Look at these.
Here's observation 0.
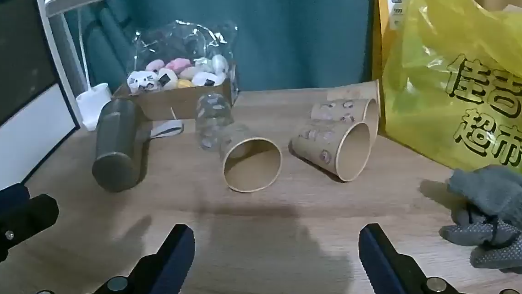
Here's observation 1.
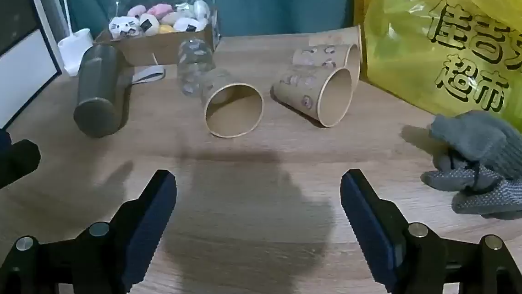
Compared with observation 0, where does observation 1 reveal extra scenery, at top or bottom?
Bottom
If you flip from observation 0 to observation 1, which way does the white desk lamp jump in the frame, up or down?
Up
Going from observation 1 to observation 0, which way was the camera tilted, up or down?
Up
